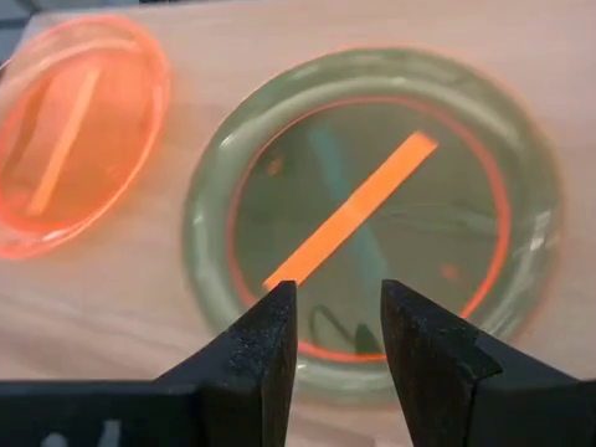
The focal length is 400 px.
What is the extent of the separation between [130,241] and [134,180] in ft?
0.116

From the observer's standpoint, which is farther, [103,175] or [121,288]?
[103,175]

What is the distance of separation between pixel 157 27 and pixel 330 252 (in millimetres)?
194

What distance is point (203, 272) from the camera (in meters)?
0.190

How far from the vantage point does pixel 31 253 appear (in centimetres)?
22.7

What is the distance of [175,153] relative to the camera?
219 mm

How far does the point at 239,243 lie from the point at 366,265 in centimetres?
6.1

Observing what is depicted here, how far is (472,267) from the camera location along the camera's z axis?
15.5 centimetres

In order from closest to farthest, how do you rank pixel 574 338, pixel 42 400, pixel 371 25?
pixel 42 400 < pixel 574 338 < pixel 371 25

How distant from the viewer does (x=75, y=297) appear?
0.209m

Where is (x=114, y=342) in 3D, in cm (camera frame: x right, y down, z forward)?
(-16.5, 10.7, 36.2)

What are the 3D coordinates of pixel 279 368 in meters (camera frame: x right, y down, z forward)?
(-0.003, 0.027, 0.074)

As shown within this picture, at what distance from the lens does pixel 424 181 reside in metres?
0.172

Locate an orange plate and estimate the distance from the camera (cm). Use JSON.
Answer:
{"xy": [57, 130], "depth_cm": 25.4}

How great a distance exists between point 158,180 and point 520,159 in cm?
17.6

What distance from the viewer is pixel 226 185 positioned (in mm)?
202

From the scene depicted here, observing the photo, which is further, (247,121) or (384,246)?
(247,121)

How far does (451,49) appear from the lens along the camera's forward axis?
0.196 meters
